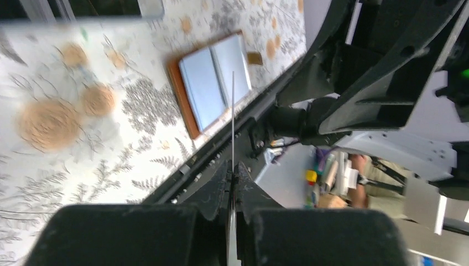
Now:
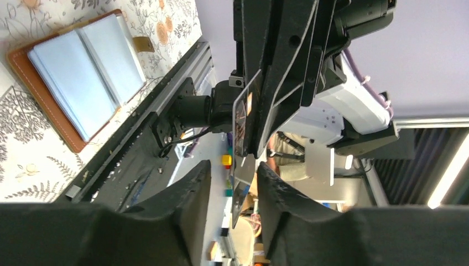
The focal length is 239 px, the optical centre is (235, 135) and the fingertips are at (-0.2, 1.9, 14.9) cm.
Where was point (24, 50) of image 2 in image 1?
[177, 60]
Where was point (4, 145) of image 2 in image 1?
[154, 124]
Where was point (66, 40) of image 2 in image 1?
[201, 54]
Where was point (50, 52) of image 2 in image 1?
[191, 62]
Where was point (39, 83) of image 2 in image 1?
[181, 84]
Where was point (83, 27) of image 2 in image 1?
[214, 44]
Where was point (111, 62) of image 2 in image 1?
[228, 73]
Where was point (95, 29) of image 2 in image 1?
[222, 46]
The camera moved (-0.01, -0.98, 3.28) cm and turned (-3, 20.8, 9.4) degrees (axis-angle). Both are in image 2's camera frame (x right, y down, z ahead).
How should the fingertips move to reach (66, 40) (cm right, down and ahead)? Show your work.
Same point in image 1: (201, 54)
Lens distortion: small, but the shift is too small to rely on once the turn is undone
Depth: about 22.5 cm
Right of the camera: about -16.2 cm
Down from the camera: about -9.1 cm
From the fingertips = (right, down, depth) - fingertips = (-16.2, -9.1, 22.5) - (-0.2, 1.9, 14.9) = (-16.0, -11.0, 7.6) cm
If I closed now, would that point be between the fingertips? no
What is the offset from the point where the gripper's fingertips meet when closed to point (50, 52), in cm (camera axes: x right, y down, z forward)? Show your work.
Same point in image 1: (191, 62)
Lens distortion: small, but the shift is too small to rely on once the turn is undone
Depth: about 20.9 cm
Right of the camera: about -16.5 cm
Down from the camera: about -7.4 cm
From the fingertips = (right, down, depth) - fingertips = (-16.5, -7.4, 20.9) - (-0.2, 1.9, 14.9) = (-16.3, -9.3, 6.0) cm
If I closed now, would that point be between the fingertips? no
